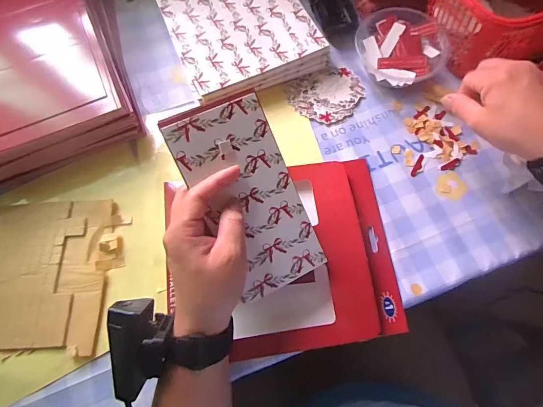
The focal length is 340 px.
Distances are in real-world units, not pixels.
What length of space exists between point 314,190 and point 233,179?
0.371 feet

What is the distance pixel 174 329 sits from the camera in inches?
11.18

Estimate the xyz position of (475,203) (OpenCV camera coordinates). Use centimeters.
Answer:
(23.4, 0.0, 37.9)

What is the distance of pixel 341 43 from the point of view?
0.46 meters

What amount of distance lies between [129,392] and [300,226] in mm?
189

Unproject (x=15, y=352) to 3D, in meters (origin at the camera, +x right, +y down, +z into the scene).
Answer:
(-0.248, 0.144, 0.354)

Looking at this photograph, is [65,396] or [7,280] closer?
[65,396]

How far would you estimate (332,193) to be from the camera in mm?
373

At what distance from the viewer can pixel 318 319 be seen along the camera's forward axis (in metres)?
0.34

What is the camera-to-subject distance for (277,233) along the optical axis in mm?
322

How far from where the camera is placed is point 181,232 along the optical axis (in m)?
0.27

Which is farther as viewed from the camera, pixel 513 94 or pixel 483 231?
pixel 483 231

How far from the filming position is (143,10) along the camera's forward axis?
1.654 feet

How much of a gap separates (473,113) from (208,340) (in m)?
0.32

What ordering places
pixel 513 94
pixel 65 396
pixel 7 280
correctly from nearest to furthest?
1. pixel 513 94
2. pixel 65 396
3. pixel 7 280

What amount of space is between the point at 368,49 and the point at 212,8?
214 mm

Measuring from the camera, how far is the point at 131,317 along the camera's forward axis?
10.67 inches

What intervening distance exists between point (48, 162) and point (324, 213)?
0.34 meters

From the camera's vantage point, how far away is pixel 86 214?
398mm

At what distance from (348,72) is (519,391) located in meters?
0.60

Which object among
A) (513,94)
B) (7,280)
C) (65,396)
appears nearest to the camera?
(513,94)

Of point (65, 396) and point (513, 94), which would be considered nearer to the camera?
point (513, 94)

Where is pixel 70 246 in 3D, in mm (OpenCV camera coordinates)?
(-217, 46, 385)
